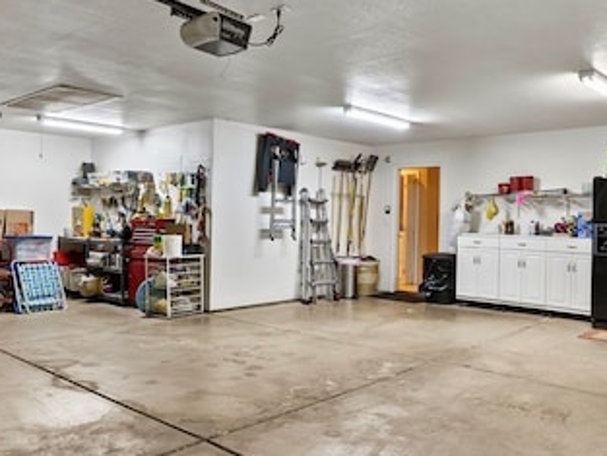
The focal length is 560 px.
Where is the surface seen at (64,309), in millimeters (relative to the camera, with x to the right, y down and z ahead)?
(-3374, 1139, 7816)

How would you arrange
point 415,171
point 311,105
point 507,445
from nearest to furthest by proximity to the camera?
point 507,445
point 311,105
point 415,171

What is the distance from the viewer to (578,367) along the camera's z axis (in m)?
5.23

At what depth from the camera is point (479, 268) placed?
8.67 meters

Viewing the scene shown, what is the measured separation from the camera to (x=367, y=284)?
977 centimetres

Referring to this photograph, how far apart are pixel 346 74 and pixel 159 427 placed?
348 cm

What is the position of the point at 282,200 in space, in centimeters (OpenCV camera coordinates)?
(-35, -44, 873)

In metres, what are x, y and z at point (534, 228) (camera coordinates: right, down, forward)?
(3.42, -0.01, 8.46)

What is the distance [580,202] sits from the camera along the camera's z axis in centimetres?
809

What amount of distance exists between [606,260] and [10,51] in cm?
702

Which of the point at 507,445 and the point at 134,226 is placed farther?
the point at 134,226

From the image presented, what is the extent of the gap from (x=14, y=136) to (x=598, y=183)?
8.71 metres

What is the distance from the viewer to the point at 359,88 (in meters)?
5.79

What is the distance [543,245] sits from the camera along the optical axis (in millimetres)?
8012

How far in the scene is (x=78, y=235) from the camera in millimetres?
9683

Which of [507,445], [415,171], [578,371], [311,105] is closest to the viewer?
[507,445]

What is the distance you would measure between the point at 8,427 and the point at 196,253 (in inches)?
178

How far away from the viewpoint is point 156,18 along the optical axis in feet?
12.6

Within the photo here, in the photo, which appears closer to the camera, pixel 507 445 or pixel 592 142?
pixel 507 445

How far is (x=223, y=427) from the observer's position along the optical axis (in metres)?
3.53

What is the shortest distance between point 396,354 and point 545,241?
3.63m

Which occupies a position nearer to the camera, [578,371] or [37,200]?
[578,371]

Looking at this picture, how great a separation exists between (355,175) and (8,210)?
230 inches
